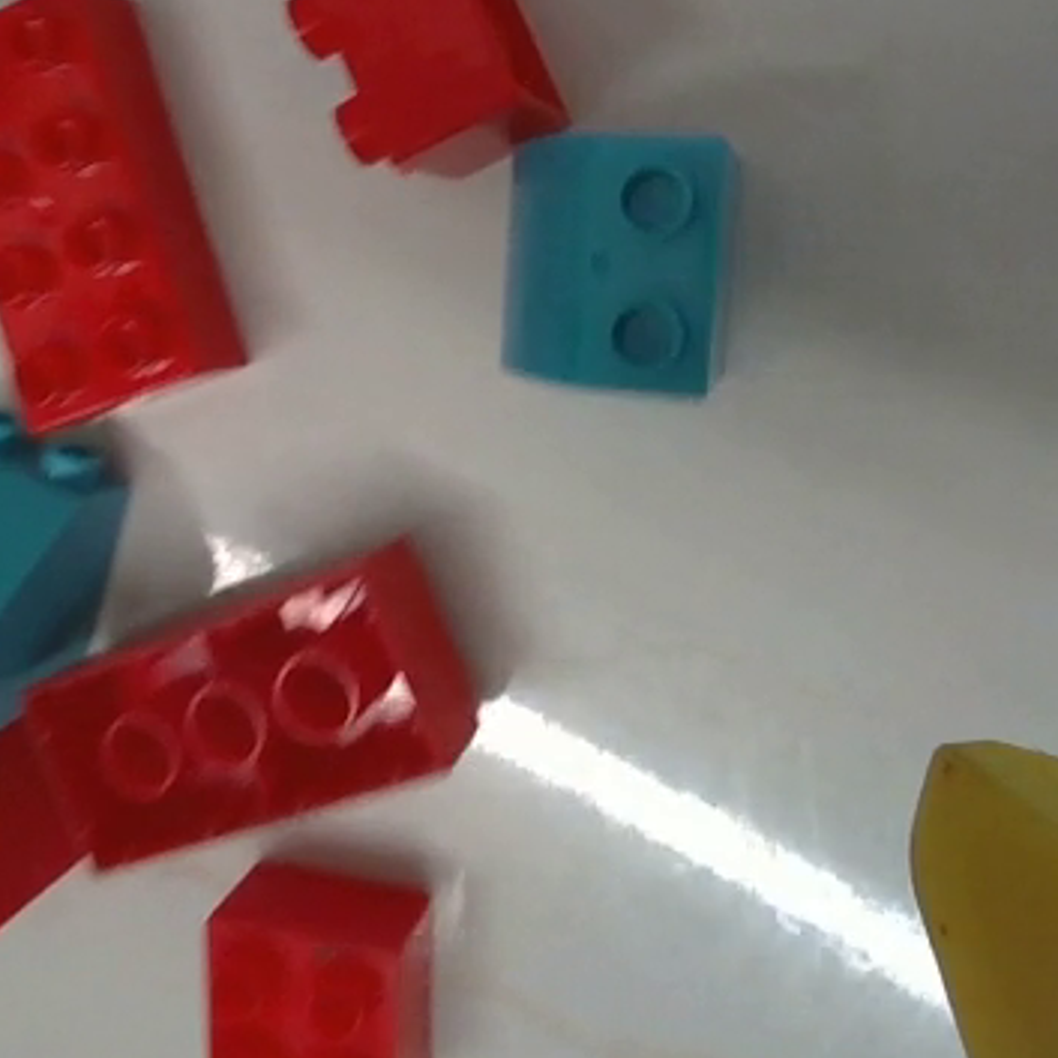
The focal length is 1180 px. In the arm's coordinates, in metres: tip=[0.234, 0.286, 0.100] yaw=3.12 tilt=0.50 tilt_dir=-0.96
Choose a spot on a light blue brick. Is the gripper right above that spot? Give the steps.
Light blue brick: at (621, 214)
Where the gripper would land: (591, 556)
Error right in the image ≈ 0.008 m
Error up in the image ≈ 0.049 m
Image right, in the arm's axes = (cos(yaw), sin(yaw)) = (cos(3.12), sin(3.12)) = (-1.000, 0.022)
Image up, in the arm's axes = (-sin(yaw), cos(yaw)) = (-0.022, -1.000)
Move = error right · image right + error up · image up = 0.008 · (-1.000, 0.022) + 0.049 · (-0.022, -1.000) = (-0.009, -0.049) m
Goal = tip + move = (0.234, 0.286) + (-0.009, -0.049) = (0.225, 0.237) m
Length of the move = √((-0.009)² + (-0.049)²) = 0.050 m
Lined up (within 0.02 m)? 0.050 ≥ 0.02, so no
